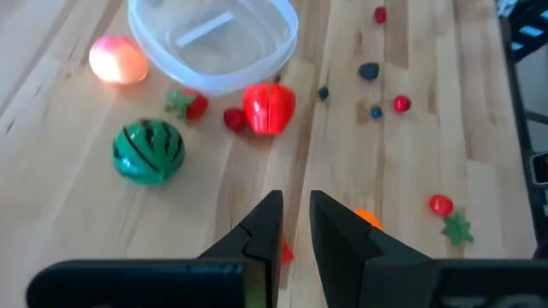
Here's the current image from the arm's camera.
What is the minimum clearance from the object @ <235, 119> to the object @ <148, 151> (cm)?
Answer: 5.8 cm.
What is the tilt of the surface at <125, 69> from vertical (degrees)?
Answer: 34 deg.
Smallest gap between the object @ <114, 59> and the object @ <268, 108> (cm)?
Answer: 10.5 cm.
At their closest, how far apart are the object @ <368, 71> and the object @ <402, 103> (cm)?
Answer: 3.9 cm.
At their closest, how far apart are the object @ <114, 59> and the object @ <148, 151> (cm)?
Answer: 6.9 cm.
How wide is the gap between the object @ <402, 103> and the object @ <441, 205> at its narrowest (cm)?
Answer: 11.3 cm.
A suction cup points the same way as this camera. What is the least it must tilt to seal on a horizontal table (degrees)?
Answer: 24 deg.
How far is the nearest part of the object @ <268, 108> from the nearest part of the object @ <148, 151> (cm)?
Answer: 7.1 cm.
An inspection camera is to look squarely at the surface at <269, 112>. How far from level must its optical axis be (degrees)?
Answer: 58 deg.
